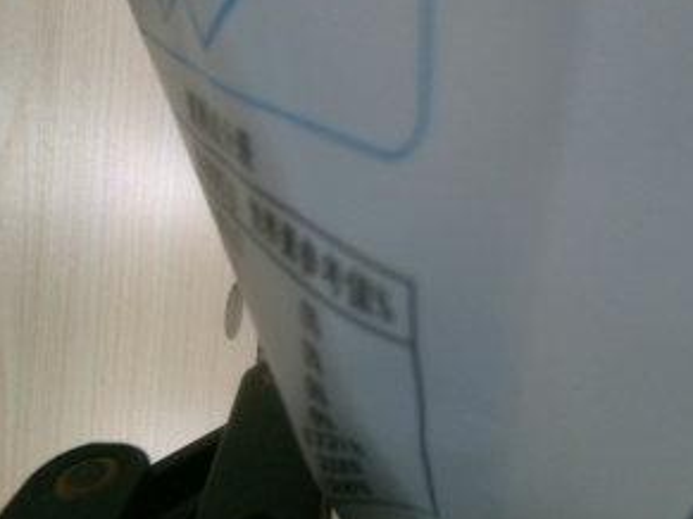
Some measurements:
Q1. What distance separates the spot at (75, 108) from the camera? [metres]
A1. The depth is 0.210 m.

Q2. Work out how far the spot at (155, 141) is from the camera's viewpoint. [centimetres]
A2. About 28.0 cm.

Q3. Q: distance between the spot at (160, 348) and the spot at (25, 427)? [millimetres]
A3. Around 115 mm, point to point.

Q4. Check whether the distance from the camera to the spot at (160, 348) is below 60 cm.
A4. yes

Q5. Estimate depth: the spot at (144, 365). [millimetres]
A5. 298 mm, roughly.

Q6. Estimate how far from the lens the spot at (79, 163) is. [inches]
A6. Depth: 8.6 in.

